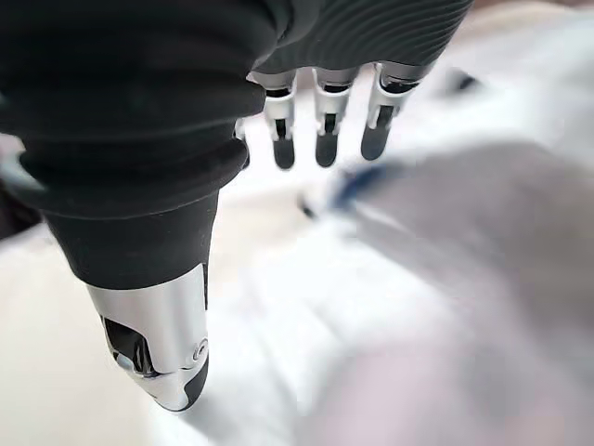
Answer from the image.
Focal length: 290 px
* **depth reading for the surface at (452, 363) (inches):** 5.5
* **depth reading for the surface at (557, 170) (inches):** 7.2
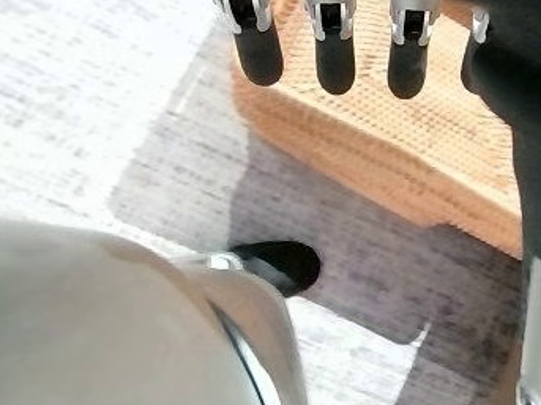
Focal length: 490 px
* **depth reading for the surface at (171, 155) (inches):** 23.7
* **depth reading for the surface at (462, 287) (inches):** 24.9
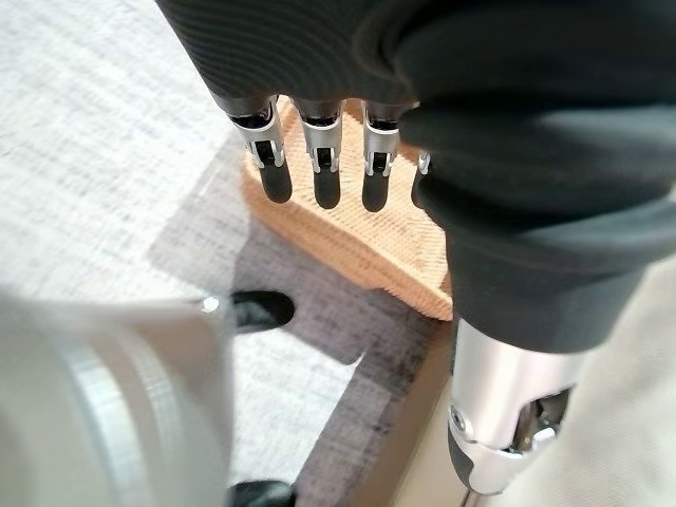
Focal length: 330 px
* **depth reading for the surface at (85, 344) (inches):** 7.2
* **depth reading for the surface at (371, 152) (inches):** 6.0
